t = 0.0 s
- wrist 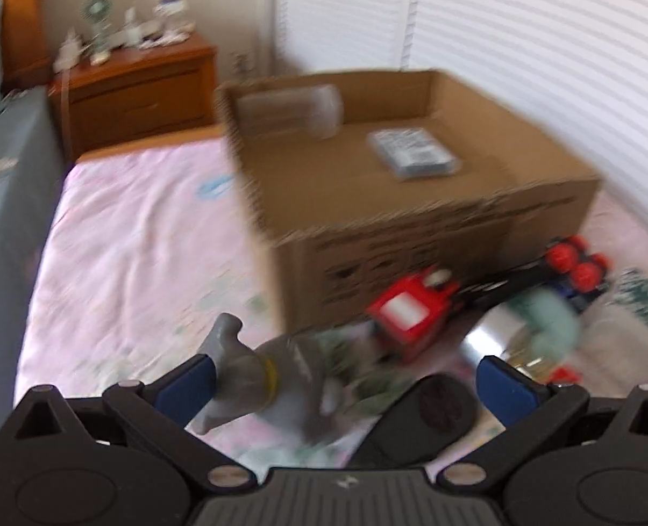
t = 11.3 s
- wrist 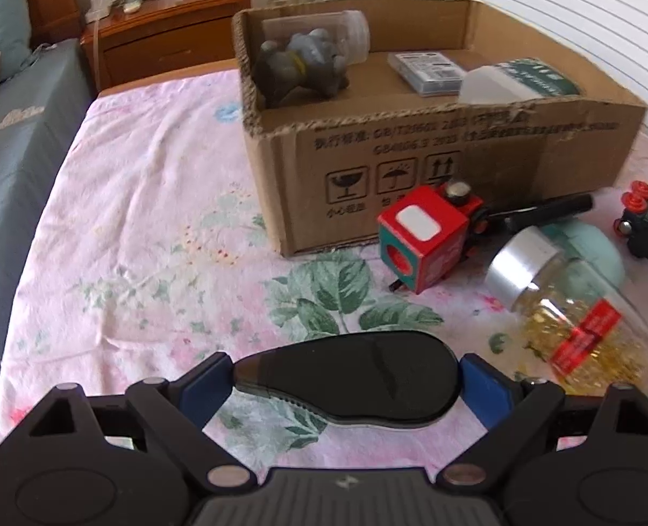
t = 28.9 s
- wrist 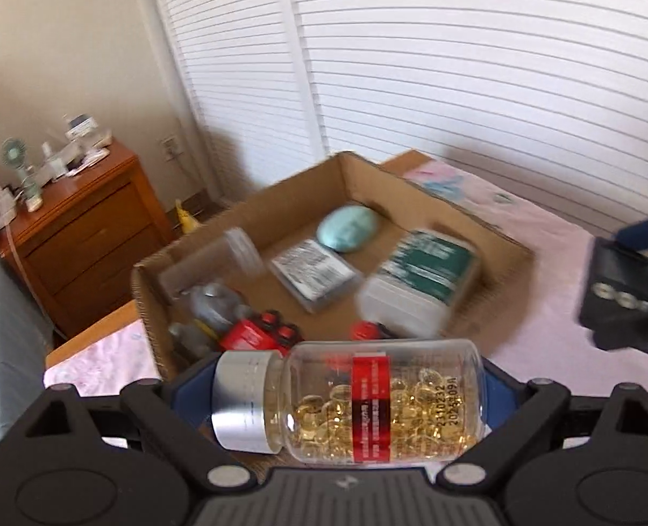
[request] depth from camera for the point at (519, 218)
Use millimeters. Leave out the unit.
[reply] 375
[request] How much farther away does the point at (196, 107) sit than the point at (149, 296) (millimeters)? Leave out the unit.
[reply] 1008
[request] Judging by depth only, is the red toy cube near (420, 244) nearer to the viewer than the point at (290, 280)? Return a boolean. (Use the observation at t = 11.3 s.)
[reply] true
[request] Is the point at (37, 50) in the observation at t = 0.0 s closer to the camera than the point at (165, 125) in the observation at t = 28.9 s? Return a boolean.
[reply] true
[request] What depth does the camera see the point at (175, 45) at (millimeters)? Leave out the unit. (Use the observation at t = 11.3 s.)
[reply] 910
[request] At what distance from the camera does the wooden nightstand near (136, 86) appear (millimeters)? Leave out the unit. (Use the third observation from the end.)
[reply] 910
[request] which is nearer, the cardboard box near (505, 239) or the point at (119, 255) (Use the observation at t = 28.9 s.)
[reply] cardboard box near (505, 239)
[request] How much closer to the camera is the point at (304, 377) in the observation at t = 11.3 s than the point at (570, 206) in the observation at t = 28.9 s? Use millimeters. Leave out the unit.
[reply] 348
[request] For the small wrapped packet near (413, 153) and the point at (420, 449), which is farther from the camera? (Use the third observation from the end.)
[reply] small wrapped packet near (413, 153)
